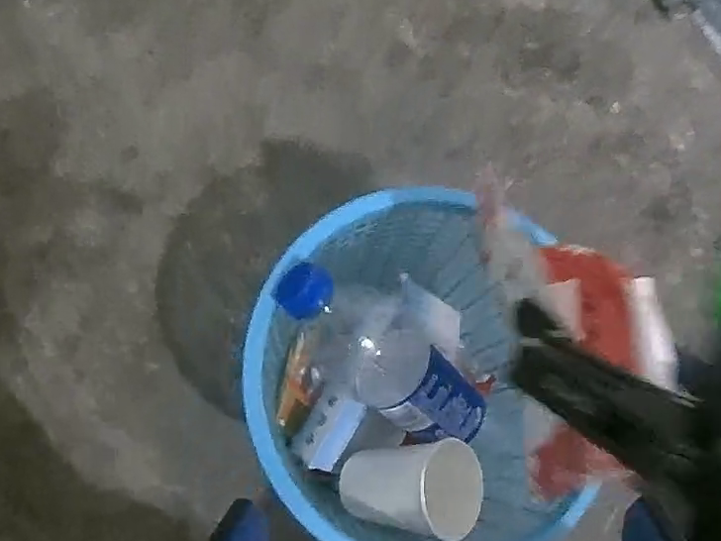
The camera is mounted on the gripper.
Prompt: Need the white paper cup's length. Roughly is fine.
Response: Approx. 10 centimeters

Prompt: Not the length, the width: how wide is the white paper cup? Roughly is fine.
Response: Approx. 6 centimeters

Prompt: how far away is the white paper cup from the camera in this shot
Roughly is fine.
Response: Approx. 40 centimeters

